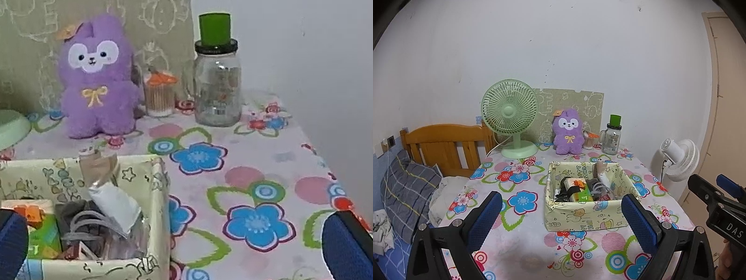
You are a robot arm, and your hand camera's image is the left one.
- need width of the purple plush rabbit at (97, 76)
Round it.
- 13 cm
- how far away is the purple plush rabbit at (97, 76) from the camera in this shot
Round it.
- 65 cm
